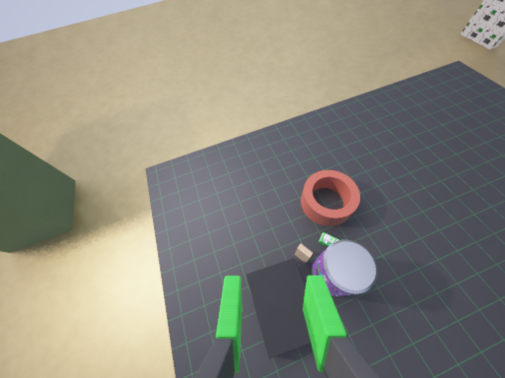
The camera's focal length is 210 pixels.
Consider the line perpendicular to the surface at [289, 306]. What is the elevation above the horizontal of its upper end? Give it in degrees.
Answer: 90
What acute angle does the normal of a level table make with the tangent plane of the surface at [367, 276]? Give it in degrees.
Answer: 90
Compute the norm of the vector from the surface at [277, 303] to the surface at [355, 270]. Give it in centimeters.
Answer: 14.0
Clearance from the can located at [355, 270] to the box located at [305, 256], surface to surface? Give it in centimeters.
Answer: 1.1
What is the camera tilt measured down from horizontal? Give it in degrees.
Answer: 60
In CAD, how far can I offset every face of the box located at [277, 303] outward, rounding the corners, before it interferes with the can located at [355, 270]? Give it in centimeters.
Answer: 2.3
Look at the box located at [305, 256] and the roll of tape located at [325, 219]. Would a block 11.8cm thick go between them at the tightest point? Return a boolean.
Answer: False
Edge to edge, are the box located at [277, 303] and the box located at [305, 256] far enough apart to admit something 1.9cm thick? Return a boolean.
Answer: False
